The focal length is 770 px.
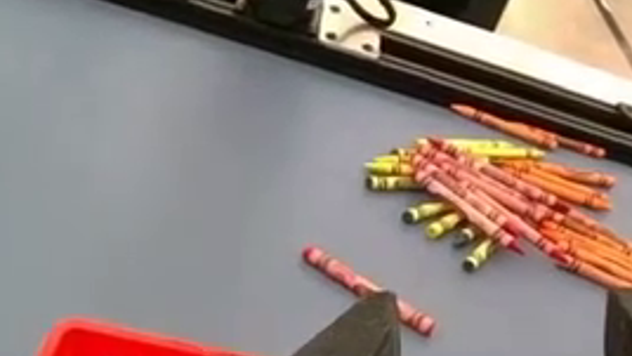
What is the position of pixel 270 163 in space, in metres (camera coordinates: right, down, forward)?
(-0.027, -0.009, 0.498)

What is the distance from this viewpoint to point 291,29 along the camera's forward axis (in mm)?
616

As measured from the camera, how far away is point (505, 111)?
0.629m

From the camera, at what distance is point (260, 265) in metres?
0.421

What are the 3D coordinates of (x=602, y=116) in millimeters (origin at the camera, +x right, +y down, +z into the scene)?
(262, -57, 670)

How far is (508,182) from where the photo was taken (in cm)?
53.8

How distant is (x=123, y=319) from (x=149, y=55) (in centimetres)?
24.7

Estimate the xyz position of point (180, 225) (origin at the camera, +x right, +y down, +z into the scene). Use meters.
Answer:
(-0.072, 0.026, 0.430)

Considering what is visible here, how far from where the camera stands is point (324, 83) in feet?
1.972

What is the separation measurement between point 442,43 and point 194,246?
36.5 cm

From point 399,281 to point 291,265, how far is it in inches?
2.53

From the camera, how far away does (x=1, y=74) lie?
497mm

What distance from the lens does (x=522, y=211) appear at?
51.6cm

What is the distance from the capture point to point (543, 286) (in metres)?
0.472

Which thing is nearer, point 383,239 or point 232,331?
point 232,331

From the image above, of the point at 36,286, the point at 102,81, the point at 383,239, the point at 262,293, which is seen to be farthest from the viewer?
the point at 102,81

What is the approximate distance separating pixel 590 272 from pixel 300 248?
198mm

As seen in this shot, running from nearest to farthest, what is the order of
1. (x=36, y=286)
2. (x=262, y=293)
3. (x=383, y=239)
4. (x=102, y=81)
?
(x=36, y=286), (x=262, y=293), (x=383, y=239), (x=102, y=81)

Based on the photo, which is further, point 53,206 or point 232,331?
point 53,206

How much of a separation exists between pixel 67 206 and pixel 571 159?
15.53 inches

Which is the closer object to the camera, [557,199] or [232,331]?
[232,331]

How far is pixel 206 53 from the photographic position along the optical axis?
58.7 centimetres

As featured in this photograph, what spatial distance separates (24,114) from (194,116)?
0.329ft
